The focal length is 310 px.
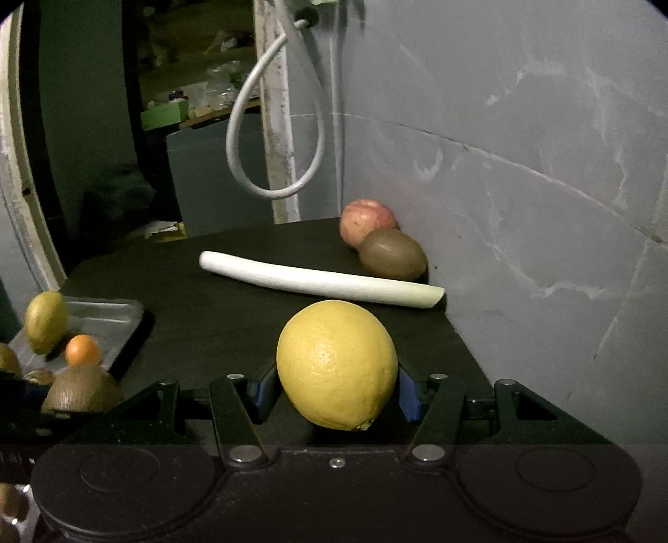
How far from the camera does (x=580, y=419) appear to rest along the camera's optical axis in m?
0.12

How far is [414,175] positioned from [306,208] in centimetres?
43.2

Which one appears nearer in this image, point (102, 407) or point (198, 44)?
point (102, 407)

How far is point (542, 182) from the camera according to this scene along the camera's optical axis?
0.13 m

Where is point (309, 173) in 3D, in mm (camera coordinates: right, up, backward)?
(-54, 216, -561)

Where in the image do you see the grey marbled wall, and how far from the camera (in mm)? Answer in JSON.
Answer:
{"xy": [522, 167], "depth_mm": 144}

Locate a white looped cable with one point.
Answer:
(272, 138)

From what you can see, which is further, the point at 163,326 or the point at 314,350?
the point at 163,326

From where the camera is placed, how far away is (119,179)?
1.24m

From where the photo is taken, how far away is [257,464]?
2.06 inches

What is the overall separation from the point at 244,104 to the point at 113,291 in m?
0.35

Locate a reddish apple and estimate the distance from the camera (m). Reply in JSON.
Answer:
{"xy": [368, 224], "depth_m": 0.323}

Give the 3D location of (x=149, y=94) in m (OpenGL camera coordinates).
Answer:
(-1.133, 1.164, -1.350)

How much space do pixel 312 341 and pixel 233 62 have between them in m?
1.95

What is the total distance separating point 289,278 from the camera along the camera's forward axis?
0.28m

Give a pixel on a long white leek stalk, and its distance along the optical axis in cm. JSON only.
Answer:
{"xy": [317, 279], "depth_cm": 27.5}

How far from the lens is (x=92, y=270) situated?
0.35 m

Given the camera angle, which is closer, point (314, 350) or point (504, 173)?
point (314, 350)

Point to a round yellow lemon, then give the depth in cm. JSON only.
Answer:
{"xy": [336, 364], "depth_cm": 10.9}

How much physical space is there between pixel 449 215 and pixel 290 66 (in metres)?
0.50

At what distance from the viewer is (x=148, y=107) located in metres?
1.37

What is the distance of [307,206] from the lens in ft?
2.25
